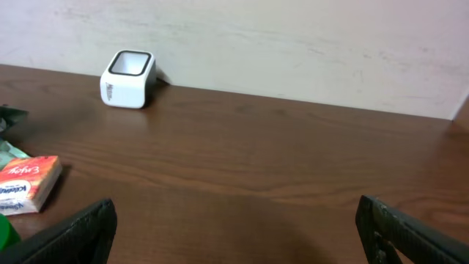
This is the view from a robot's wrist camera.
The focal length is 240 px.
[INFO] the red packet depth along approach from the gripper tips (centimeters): 15.0
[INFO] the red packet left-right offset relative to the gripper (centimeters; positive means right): -23.1
